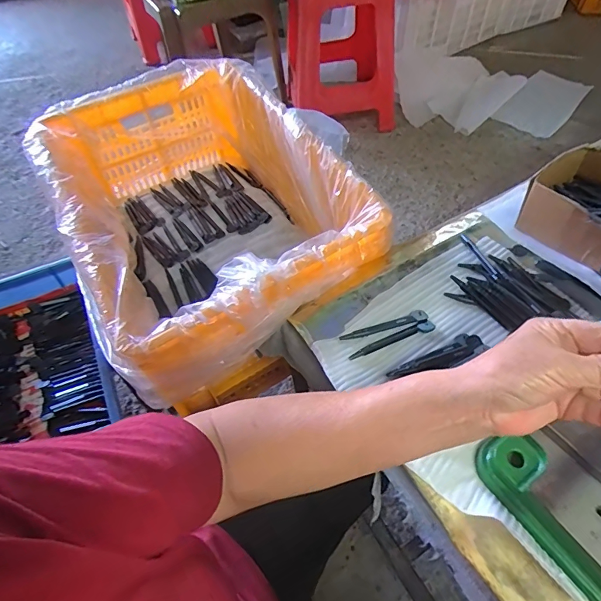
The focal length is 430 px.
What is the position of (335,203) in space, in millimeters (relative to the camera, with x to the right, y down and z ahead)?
(46, -129, 566)

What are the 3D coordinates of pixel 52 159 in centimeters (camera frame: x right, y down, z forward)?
(-34.3, -19.5, 58.8)

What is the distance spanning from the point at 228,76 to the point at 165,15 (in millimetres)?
585

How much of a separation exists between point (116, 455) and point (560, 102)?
1747 millimetres

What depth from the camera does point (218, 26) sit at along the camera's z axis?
1398 mm

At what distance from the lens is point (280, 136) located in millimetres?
651

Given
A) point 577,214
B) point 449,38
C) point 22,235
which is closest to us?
point 577,214

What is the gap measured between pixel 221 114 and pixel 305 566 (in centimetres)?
70.4

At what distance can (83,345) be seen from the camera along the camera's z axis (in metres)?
0.682

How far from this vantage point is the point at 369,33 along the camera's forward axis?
1.511 meters

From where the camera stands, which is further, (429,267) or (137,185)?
(137,185)

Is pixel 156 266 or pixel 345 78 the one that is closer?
pixel 156 266

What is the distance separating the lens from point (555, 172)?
1.652 feet

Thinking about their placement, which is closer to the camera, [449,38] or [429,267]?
[429,267]

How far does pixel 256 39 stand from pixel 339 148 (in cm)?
120.9

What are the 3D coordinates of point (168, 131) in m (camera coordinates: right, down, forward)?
(-0.228, -0.293, 0.735)

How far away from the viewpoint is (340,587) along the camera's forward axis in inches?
29.92

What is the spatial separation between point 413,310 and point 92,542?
35.8 centimetres

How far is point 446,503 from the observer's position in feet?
1.148

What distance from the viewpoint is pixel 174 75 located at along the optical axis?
69.4 centimetres

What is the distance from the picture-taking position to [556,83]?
1.496m

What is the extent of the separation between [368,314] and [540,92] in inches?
57.60

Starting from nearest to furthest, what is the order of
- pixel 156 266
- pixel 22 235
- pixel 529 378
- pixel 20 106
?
pixel 529 378, pixel 156 266, pixel 22 235, pixel 20 106
